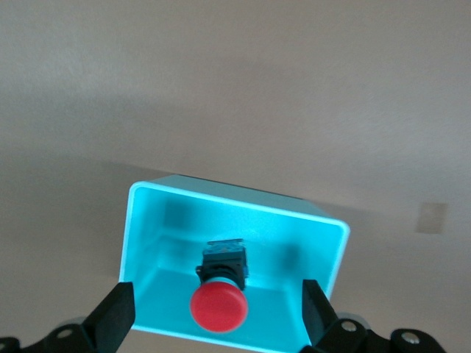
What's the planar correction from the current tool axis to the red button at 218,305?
Left: 0.1 in, then down: 1.1 in
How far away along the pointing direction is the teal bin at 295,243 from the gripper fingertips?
~4.1 in
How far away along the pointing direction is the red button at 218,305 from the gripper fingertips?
~1.2 in
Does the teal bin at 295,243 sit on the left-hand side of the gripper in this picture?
No
